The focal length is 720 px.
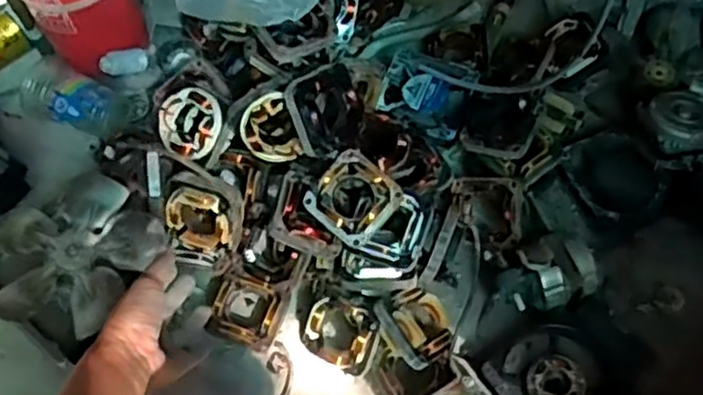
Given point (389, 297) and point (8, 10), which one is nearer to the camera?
point (389, 297)

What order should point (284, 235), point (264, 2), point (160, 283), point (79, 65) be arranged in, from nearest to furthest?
point (264, 2), point (160, 283), point (284, 235), point (79, 65)

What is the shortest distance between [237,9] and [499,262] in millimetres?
464

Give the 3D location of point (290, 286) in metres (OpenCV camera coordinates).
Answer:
(-0.068, 0.099, 0.805)

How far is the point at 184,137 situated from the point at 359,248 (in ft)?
0.779

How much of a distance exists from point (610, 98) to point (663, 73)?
0.077 meters

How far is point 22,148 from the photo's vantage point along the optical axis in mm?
896

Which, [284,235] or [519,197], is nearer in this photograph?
[284,235]

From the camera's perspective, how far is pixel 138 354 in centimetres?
52.7

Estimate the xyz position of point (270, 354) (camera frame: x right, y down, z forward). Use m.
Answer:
(-0.090, 0.175, 0.805)

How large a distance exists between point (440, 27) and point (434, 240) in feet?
1.082

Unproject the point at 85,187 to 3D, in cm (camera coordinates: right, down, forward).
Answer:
(-29.7, -1.1, 80.6)

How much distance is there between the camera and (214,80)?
2.751 feet

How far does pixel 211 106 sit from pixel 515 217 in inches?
14.24

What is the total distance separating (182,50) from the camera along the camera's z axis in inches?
36.19

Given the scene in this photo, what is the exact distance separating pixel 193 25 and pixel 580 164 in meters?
0.510

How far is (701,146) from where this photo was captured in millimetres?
811

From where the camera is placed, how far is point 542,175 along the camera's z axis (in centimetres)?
86.3

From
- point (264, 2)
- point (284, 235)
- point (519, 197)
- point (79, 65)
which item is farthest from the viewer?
point (79, 65)

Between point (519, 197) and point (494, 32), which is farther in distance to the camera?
point (494, 32)

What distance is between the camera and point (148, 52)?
951 mm

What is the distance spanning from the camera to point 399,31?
38.73 inches

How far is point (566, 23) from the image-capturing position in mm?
929
